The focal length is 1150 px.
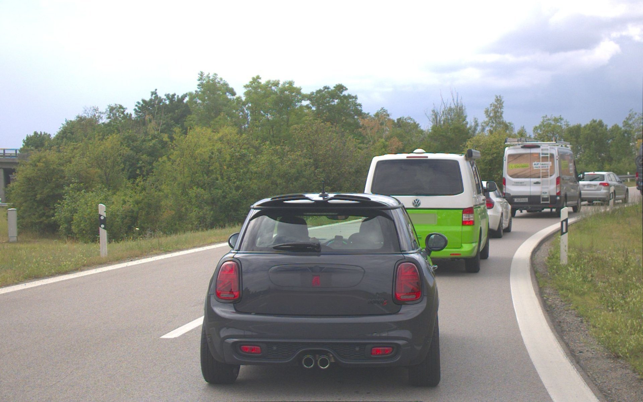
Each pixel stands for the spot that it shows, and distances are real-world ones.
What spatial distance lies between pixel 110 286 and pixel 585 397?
948 centimetres

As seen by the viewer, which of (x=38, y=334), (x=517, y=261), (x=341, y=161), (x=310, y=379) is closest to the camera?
(x=310, y=379)

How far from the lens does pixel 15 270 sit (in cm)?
1979

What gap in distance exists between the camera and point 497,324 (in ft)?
39.9

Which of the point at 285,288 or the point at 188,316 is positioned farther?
the point at 188,316

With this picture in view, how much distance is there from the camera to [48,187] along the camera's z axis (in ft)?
161

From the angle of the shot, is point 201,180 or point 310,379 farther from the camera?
point 201,180

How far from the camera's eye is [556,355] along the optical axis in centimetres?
1007

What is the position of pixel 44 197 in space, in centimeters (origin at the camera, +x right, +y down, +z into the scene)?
(-1176, 2, 4913)

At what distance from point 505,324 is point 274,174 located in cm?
3966

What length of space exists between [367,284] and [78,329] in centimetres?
488

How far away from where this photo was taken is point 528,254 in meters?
22.7

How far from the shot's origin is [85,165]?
158 ft

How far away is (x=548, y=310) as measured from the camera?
13.5 meters

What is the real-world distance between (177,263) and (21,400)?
1271 cm

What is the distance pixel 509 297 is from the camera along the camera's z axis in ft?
49.0

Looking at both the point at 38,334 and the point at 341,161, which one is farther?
the point at 341,161

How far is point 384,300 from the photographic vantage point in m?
7.77

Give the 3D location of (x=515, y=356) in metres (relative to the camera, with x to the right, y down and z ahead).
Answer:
(1.73, 1.39, 10.10)

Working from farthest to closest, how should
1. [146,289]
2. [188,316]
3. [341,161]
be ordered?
[341,161]
[146,289]
[188,316]

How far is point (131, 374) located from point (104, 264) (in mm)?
11811

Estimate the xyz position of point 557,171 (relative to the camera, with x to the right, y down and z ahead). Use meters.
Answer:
(7.94, -0.85, 38.30)

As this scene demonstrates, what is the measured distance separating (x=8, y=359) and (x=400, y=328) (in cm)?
385
